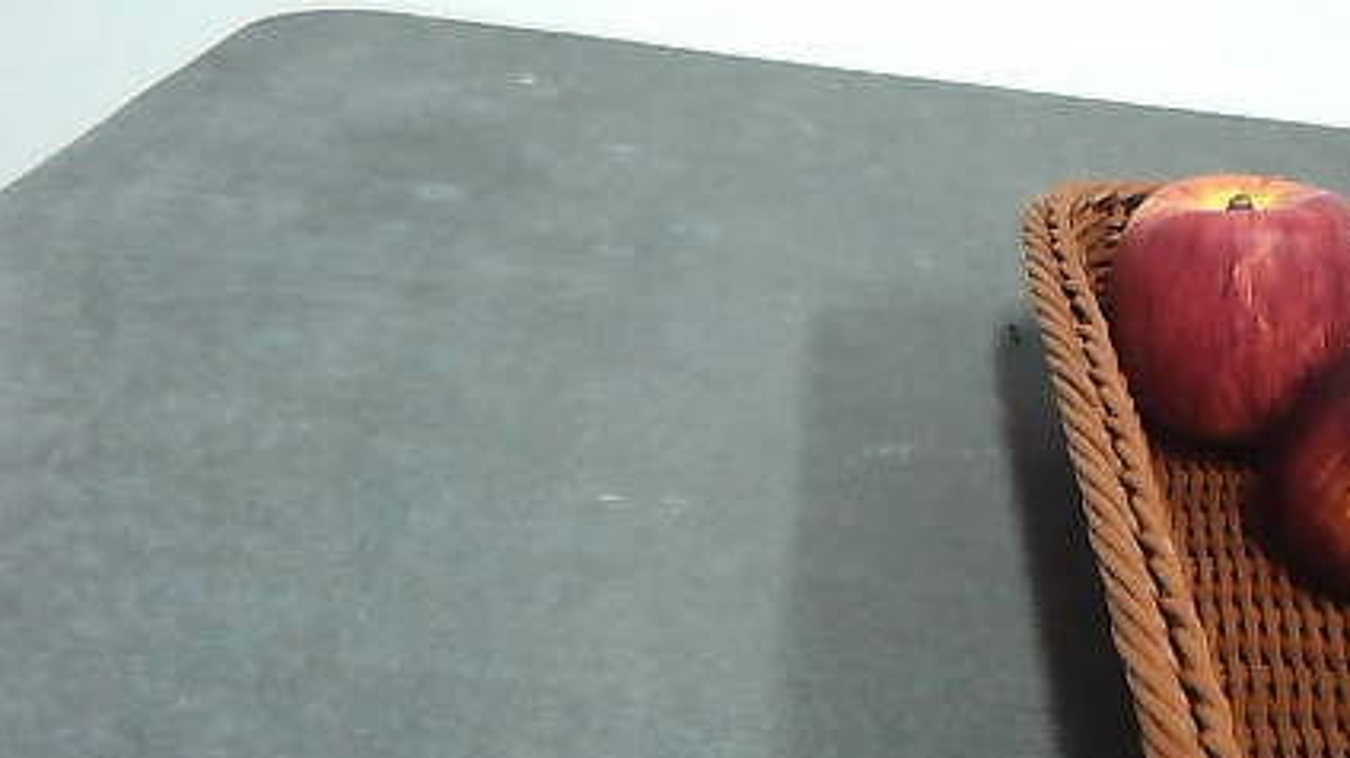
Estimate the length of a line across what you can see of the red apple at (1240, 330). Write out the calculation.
True size ≈ 7.0 cm
Edges: (1240, 176), (1240, 441)
Size in the image = 441 - 176 = 265 px
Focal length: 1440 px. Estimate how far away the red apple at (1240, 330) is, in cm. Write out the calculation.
Depth = focal length × true size / size in the image = 1440 × 7.0 / 265 = 38.0 cm
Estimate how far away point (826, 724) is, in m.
0.303
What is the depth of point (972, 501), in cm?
38.4
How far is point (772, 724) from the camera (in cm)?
30.1
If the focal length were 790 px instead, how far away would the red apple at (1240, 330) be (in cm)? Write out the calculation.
Depth = focal length × true size / size in the image = 790 × 7.0 / 265 = 20.9 cm
